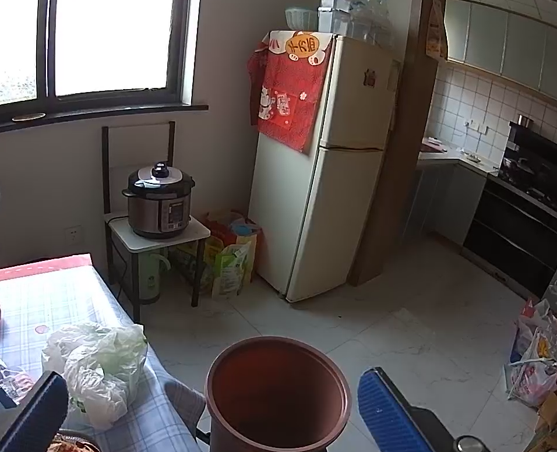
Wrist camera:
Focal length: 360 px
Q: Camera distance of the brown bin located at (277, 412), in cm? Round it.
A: ~73 centimeters
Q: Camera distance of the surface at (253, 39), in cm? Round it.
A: ~174 centimeters
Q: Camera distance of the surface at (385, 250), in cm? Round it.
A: ~228 centimeters
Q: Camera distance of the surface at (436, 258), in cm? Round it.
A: ~282 centimeters
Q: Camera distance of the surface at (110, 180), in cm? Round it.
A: ~156 centimeters
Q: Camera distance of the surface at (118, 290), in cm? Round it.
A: ~169 centimeters
